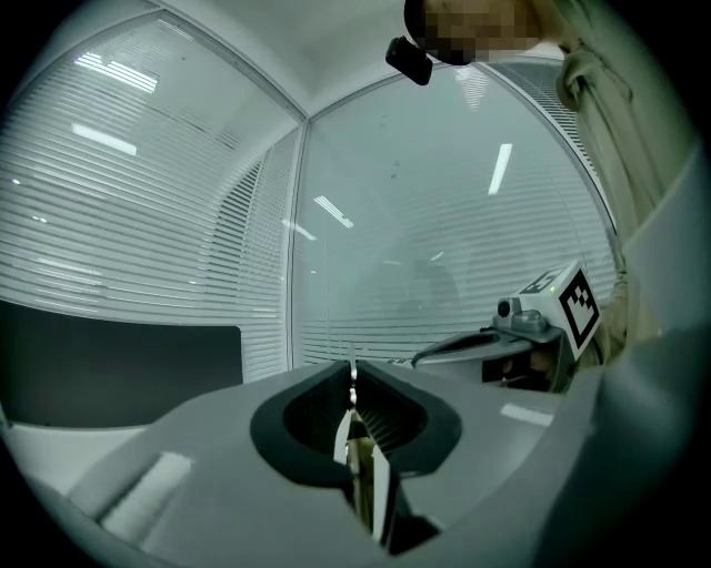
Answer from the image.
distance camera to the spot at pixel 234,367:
0.376 m
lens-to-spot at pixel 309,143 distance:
0.756 m
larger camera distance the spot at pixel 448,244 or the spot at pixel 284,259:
the spot at pixel 284,259
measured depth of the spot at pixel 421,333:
0.423 m
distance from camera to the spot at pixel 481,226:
0.377 m
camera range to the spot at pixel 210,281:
0.373 m
